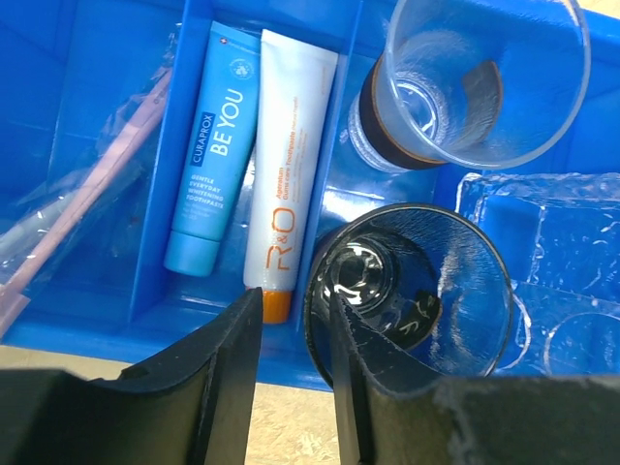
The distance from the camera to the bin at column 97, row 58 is 0.227 meters.
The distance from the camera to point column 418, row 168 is 0.200 meters.
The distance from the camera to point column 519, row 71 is 0.170 meters.
